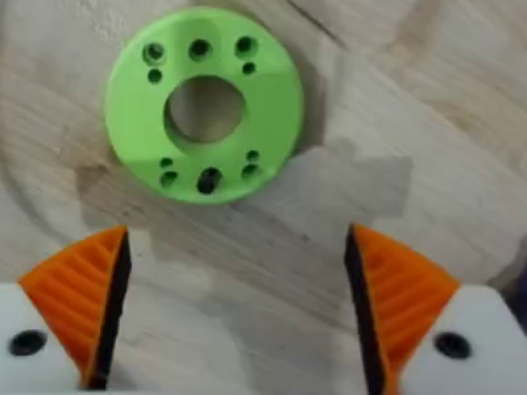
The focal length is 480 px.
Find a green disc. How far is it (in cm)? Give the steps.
Location: (204, 41)
Endpoints: (135, 37), (274, 175)
Span in the image = √((274 − 135)² + (175 − 37)²) = 196 px
Real span ≈ 8.6 cm
Distance = focal length × real span / span in the image = 480 × 8.6 / 196 = 21.1 cm
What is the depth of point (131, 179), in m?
0.246
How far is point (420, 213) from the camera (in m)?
0.269
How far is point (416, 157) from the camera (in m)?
0.253
